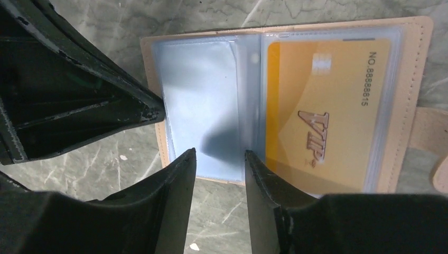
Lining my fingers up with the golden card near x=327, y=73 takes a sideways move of 5.8 centimetres right.
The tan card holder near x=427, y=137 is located 11.3 centimetres from the end effector's fingertips.
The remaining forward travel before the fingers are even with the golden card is 1.8 centimetres.
